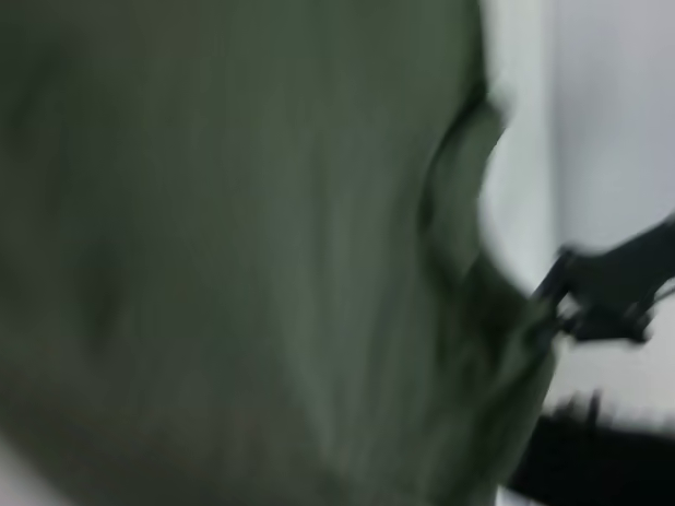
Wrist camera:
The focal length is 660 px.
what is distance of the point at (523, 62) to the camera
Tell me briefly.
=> The z-distance from the camera to the point at (523, 62) is 28 inches.
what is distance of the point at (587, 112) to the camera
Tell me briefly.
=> The z-distance from the camera to the point at (587, 112) is 31 inches.
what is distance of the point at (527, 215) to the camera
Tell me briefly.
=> The z-distance from the camera to the point at (527, 215) is 28 inches.
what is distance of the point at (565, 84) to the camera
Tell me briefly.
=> The z-distance from the camera to the point at (565, 84) is 31 inches.
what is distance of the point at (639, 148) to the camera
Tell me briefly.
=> The z-distance from the camera to the point at (639, 148) is 31 inches.
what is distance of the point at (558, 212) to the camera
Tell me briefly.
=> The z-distance from the camera to the point at (558, 212) is 33 inches.
